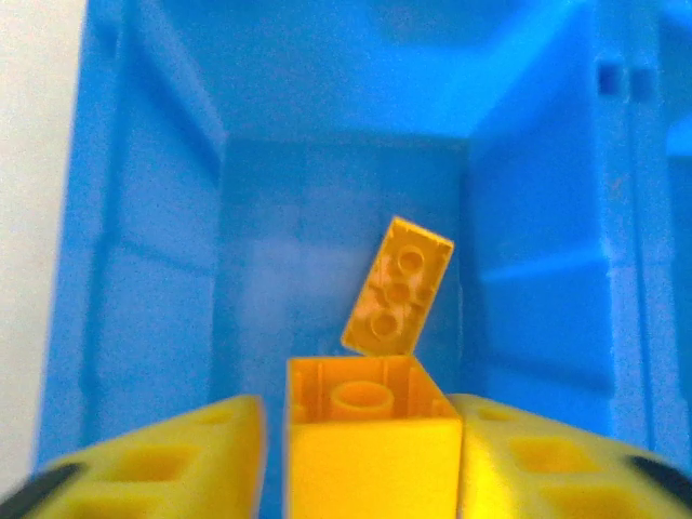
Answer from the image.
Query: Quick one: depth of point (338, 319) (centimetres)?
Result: About 21.3 centimetres.
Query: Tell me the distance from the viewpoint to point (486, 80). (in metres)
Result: Its depth is about 0.167 metres.
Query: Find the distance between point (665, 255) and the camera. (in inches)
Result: About 4.5 inches.
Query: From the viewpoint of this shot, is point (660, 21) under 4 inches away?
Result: no
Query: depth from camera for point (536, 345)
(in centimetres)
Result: 14.6 centimetres from the camera.
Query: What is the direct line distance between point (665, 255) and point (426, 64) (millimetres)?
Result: That's roughly 101 millimetres.
